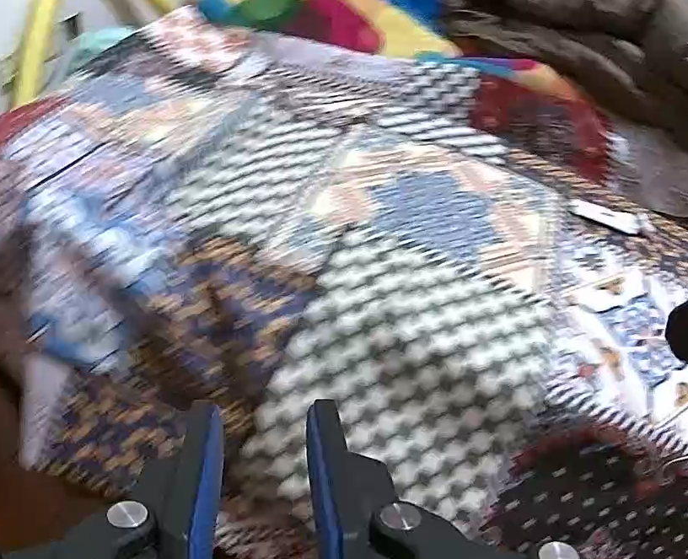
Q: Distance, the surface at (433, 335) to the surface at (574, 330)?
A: My estimate is 13.3 centimetres.
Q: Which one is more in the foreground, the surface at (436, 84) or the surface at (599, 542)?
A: The surface at (599, 542) is in front.
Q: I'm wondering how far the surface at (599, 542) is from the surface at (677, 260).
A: Estimated: 32.5 centimetres.
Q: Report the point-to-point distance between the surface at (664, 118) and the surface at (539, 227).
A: Around 30.5 centimetres, point to point.
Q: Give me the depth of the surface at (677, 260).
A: Close to 50.1 centimetres.
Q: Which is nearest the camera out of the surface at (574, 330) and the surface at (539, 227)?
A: It looks like the surface at (574, 330) is nearer.
